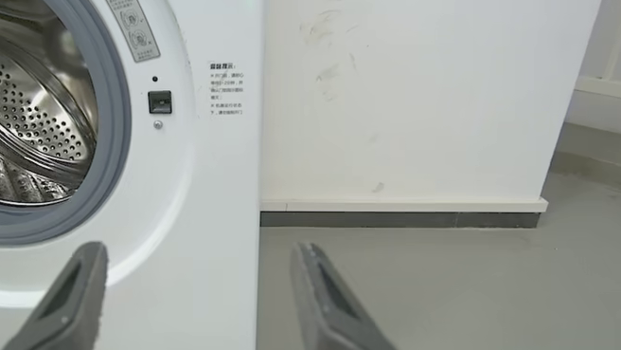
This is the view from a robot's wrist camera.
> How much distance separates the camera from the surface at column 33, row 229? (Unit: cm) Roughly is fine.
Looks like 48 centimeters.
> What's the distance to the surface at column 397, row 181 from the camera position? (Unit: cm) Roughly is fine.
Maybe 117 centimeters.
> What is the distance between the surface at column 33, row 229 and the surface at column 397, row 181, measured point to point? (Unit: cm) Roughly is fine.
They're about 86 centimeters apart.
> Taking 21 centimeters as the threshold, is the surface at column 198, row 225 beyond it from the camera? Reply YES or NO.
YES
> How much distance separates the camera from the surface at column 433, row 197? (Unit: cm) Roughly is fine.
Approximately 120 centimeters.
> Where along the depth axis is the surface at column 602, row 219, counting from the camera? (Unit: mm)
The surface at column 602, row 219 sits about 1347 millimeters away.
